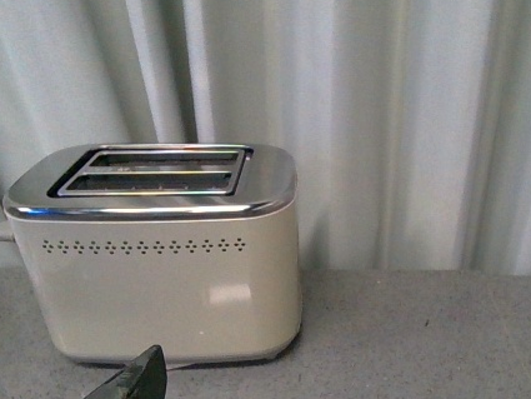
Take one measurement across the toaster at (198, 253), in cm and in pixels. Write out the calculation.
Actual span ≈ 23.5 cm
Edges: (22, 257), (297, 252)
Apparent span = sqrt((297 - 22)^2 + (257 - 252)^2) = 275 px
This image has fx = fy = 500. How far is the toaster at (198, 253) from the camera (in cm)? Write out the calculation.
Distance = focal length * actual span / apparent span = 500 * 23.5 / 275 = 42.7 cm
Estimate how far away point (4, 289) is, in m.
0.61
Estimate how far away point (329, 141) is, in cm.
58.0
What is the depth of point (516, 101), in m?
0.57
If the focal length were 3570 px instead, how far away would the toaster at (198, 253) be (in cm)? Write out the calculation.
Distance = focal length * actual span / apparent span = 3570 * 23.5 / 275 = 305.1 cm
